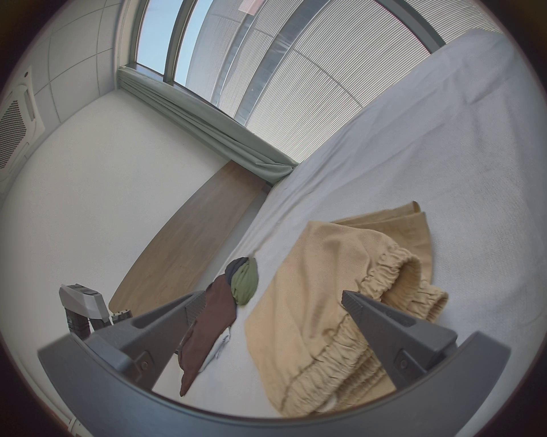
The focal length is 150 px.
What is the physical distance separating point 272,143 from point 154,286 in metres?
1.30

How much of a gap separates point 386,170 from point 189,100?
1471mm

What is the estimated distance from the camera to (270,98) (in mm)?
877

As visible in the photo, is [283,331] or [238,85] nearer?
[283,331]

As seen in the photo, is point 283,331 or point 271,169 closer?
point 283,331

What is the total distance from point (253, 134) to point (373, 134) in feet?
3.02

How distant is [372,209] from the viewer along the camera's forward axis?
0.664ft

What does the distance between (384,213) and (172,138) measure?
1.60 m

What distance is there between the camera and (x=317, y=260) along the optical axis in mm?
190

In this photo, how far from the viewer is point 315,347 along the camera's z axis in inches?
4.02

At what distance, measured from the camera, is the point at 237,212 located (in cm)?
112.8

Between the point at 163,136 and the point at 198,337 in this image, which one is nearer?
the point at 198,337

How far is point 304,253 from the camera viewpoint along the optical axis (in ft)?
0.73

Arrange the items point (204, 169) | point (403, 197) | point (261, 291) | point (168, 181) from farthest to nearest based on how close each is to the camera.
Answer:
point (204, 169) → point (168, 181) → point (261, 291) → point (403, 197)

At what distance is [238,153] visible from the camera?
114.9 centimetres

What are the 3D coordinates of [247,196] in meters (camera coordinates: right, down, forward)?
(-0.212, -0.189, 1.219)

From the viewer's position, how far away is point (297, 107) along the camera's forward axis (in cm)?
85.9

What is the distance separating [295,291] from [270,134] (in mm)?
1175

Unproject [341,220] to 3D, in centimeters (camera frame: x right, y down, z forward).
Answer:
(11.6, 0.2, 23.5)

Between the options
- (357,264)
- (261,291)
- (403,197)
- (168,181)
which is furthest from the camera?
(168,181)

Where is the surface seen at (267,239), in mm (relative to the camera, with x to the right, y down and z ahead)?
(-18, 74, 537)

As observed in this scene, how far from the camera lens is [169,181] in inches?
38.78

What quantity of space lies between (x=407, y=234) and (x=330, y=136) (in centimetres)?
103.9
